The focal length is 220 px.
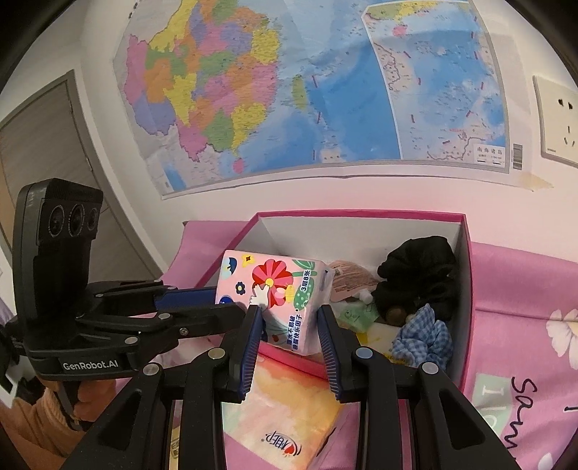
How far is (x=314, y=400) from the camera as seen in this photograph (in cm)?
14.9

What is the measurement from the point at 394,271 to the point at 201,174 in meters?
0.440

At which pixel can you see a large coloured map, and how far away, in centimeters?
[275,90], 23.5 centimeters

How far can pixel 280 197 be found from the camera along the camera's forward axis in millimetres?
369

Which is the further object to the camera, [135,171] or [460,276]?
[135,171]

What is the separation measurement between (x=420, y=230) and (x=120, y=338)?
269 mm

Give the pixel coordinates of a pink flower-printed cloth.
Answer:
[524,289]

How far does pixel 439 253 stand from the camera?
19.6cm

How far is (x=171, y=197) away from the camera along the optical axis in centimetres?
64.1

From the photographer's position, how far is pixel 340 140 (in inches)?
9.50

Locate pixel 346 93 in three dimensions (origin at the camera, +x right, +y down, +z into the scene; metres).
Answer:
(0.062, -0.179, 0.194)

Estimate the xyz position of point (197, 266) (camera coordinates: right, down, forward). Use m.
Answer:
(-0.221, 0.029, 0.495)

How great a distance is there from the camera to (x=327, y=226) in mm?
285

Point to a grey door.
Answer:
[40, 152]

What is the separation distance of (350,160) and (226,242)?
33.6cm

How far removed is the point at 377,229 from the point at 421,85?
0.569 ft

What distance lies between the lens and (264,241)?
34.9cm

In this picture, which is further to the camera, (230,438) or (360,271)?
(360,271)

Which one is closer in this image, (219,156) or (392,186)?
(392,186)

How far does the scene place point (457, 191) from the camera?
19.3 centimetres
